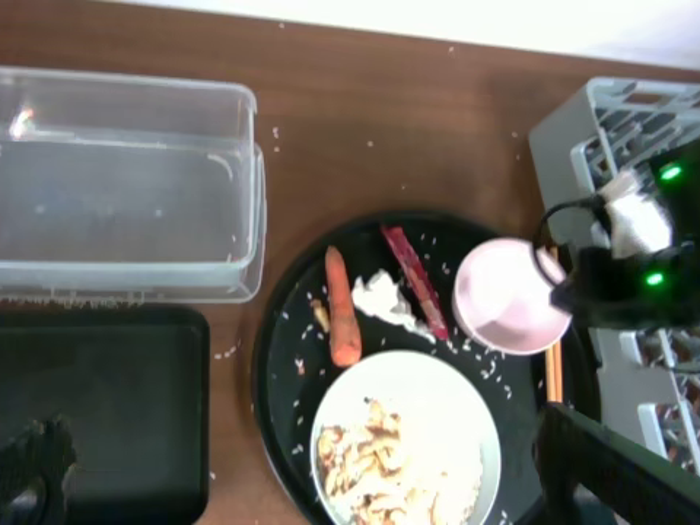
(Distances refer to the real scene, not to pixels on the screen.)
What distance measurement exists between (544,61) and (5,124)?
0.698 m

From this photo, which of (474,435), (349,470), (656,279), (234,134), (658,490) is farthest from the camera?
(234,134)

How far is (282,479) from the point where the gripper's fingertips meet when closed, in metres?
0.364

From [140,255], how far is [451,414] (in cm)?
35.3

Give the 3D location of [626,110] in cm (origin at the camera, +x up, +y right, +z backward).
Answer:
(18.6, 33.6, -60.6)

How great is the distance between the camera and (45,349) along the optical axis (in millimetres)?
421

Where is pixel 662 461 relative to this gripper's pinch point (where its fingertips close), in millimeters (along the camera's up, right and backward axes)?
(5, 55, 22)

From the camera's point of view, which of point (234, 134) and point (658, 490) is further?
point (234, 134)

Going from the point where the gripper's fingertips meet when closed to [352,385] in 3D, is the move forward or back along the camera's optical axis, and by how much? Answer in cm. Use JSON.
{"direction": "forward", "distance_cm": 37.2}

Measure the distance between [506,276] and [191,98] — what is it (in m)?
0.389

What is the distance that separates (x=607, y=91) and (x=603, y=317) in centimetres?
30.7

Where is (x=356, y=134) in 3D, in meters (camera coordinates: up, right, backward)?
(0.157, 0.007, -0.584)

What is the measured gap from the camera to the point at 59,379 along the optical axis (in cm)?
41.5

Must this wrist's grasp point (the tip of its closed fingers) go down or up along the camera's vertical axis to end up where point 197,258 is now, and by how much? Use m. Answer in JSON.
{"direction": "up", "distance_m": 0.038}

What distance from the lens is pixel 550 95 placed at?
0.682 m

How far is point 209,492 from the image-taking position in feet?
1.359

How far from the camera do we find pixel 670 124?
0.641 m

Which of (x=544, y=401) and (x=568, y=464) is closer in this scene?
(x=568, y=464)

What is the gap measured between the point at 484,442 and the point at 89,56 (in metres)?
0.613

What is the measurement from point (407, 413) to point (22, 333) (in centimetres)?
37.8

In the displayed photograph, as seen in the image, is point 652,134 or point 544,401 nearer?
point 544,401

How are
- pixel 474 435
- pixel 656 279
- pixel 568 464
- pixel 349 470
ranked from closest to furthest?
1. pixel 568 464
2. pixel 656 279
3. pixel 349 470
4. pixel 474 435

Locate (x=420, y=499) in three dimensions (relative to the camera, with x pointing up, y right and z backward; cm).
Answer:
(-22.1, 6.5, -44.6)

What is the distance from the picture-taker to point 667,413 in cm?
46.2

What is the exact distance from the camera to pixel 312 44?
0.615m

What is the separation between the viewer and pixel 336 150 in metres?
0.570

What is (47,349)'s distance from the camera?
0.421m
